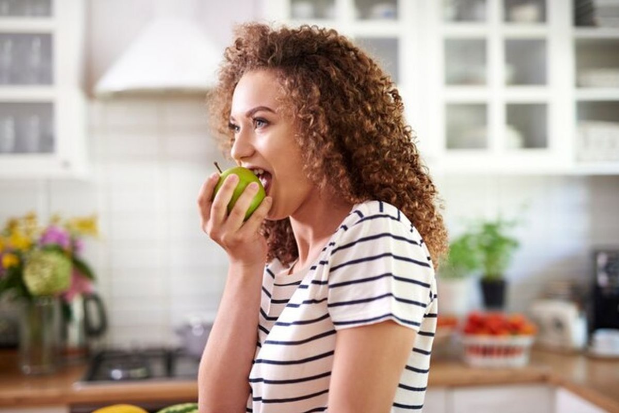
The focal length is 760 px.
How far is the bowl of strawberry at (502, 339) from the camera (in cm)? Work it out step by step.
Endpoints: (459, 336), (535, 336)
Actual size ≈ 26.0 cm
Size in pixels = 535 - 459 = 76 px
Depth = focal length * actual size / size in pixels = 760 * 26.0 / 76 = 260.0 cm
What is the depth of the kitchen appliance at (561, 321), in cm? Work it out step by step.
Endpoints: (530, 318), (585, 318)
Actual size ≈ 20.7 cm
Size in pixels = 585 - 530 = 55 px
Depth = focal length * actual size / size in pixels = 760 * 20.7 / 55 = 286.0 cm
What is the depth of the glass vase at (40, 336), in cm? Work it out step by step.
Endpoints: (40, 297), (39, 374)
Actual size ≈ 26.1 cm
Size in pixels = sqrt((40 - 39)^2 + (374 - 297)^2) = 77 px
Depth = focal length * actual size / size in pixels = 760 * 26.1 / 77 = 257.6 cm
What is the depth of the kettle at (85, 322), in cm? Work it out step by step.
Endpoints: (84, 292), (85, 358)
Actual size ≈ 23.7 cm
Size in pixels = sqrt((85 - 84)^2 + (358 - 292)^2) = 66 px
Depth = focal length * actual size / size in pixels = 760 * 23.7 / 66 = 272.9 cm
